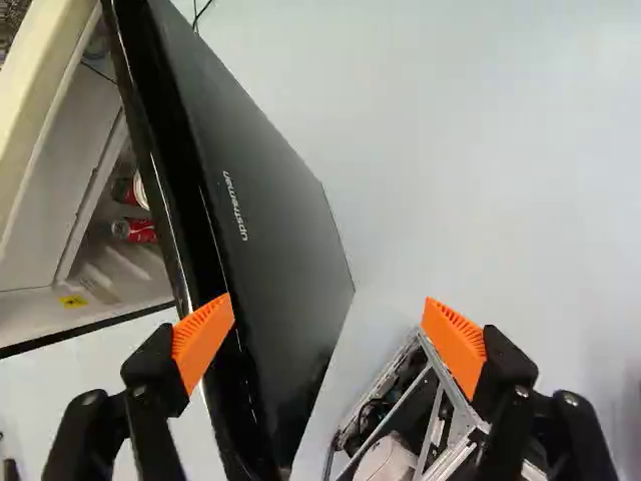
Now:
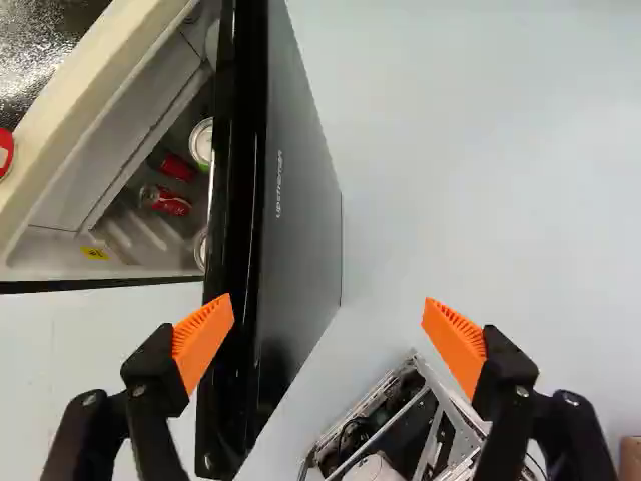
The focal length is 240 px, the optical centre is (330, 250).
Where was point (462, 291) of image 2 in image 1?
[458, 260]
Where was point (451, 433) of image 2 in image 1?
[450, 411]
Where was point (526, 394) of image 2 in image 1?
on the gripper
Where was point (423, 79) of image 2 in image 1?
[386, 45]
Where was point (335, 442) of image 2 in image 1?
[355, 424]
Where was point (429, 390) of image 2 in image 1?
[431, 367]
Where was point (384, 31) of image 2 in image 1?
out of view
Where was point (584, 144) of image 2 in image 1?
[568, 84]
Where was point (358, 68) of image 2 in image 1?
[316, 46]
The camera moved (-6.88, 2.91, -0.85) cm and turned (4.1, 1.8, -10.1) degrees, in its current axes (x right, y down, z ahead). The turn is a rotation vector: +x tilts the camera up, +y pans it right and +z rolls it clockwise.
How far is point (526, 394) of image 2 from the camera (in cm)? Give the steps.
Same point in image 1: it moves with the camera, so can't triangulate
Depth by eye ≈ 10.5 cm
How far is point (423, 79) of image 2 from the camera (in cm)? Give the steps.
Same point in image 1: (386, 45)
Lens distortion: small
Corrected for the turn = (386, 45) rotated by (-4.1, -1.8, 10.1) degrees = (407, 86)
Disparity in x = 407 - 423 = -16 px
Pixels from centre = 407 - 330 = 77 px
Depth = (focal length * move right - pixels from centre * move ahead) / disparity = (240 * (-6.88) - 77 * (-0.85)) / (-16) = (-1651.2 - (-65.45)) / (-16) = -1585.75 / (-16) = 99.1 cm
